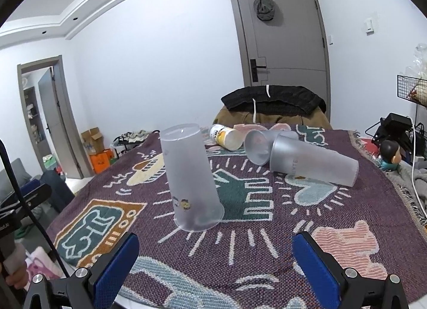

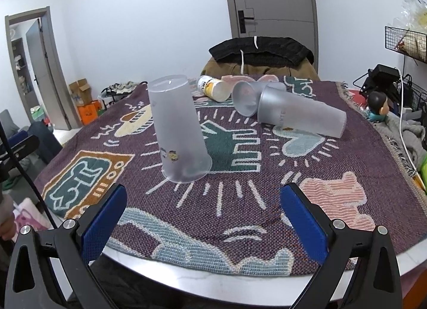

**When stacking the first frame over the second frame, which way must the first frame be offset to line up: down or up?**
up

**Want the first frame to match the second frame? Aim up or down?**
down

